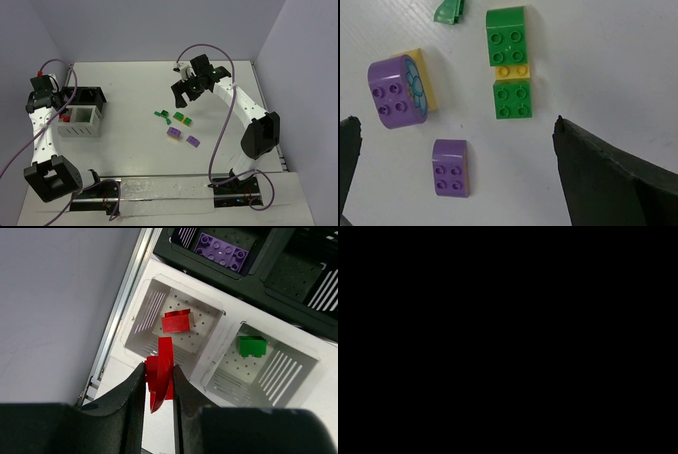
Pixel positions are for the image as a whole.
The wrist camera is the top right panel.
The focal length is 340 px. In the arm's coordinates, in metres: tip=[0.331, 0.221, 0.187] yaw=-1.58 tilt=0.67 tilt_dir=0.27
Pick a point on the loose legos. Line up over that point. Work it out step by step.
Loose legos: pixel (506, 35)
Where the gripper would land: (499, 66)
Gap right in the picture ≈ 0.005 m
Gap up in the picture ≈ 0.026 m
Picture right, in the arm's axes = (cos(yaw), sin(yaw)) = (cos(-1.58), sin(-1.58)) = (-0.009, -1.000)
Picture up, in the arm's axes = (-sin(yaw), cos(yaw)) = (1.000, -0.009)
Move = gap right · picture right + gap up · picture up = 0.005 · (-0.009, -1.000) + 0.026 · (1.000, -0.009) = (0.026, -0.005) m
Target = tip + move = (0.331, 0.221) + (0.026, -0.005) = (0.357, 0.216) m
Distance to move = √(0.026² + (-0.005)²) = 0.026 m
Already lined up (within 0.02 m)? 0.026 ≥ 0.02, so no
